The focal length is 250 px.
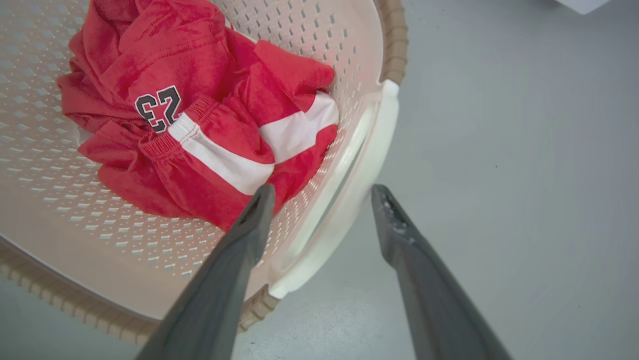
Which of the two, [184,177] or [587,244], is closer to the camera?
[184,177]

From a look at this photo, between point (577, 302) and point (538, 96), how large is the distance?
0.27m

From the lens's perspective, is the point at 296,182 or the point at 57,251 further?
the point at 296,182

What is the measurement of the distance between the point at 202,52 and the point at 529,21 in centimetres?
38.9

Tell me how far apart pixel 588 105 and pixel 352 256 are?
1.182 feet

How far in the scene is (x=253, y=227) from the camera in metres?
0.09

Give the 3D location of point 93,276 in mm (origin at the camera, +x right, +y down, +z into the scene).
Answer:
(-128, 57, 135)

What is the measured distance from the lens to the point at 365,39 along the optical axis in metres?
0.15

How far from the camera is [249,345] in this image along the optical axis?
269mm

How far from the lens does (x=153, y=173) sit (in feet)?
0.73

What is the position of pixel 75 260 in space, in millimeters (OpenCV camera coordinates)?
(-144, 50, 139)

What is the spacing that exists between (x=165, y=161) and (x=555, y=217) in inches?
17.34

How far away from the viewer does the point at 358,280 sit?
0.28 meters

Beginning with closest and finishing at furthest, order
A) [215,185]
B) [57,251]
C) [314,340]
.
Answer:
[57,251] < [215,185] < [314,340]

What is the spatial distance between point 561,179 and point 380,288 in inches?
10.46

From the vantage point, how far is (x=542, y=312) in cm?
28.8

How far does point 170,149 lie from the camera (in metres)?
0.20

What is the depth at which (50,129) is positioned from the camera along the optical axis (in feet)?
0.70

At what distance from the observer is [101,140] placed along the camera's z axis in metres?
0.22

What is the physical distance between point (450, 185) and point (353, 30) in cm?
21.5

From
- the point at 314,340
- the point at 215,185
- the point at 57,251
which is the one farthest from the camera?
the point at 314,340

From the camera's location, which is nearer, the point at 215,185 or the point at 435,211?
the point at 215,185

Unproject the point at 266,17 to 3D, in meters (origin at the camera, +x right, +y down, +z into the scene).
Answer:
(-0.045, -0.142, 0.217)
